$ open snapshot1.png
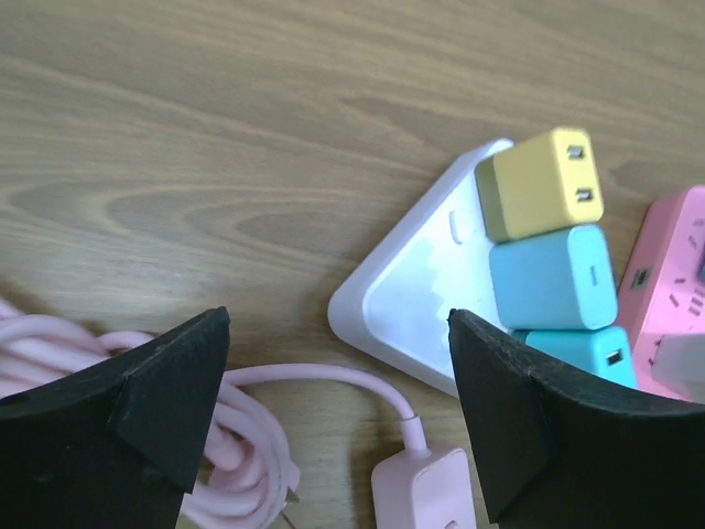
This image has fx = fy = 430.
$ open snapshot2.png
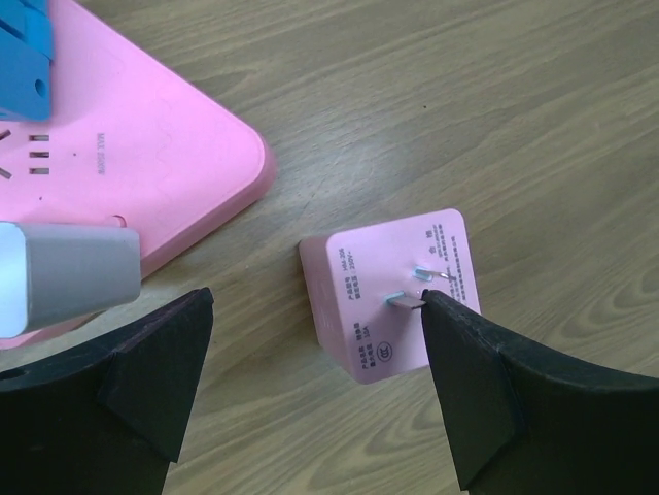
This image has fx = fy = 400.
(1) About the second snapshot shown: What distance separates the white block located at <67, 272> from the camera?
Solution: 11.0 cm
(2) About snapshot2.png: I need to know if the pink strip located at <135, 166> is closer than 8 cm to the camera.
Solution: no
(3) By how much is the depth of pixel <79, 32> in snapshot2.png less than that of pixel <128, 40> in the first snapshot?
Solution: 4.8 cm
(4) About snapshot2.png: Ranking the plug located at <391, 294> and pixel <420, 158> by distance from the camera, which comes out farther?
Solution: pixel <420, 158>
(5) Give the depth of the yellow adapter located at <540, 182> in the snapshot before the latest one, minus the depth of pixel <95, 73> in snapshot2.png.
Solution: 2.8 cm
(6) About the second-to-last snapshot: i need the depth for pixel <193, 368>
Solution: 12.1 cm
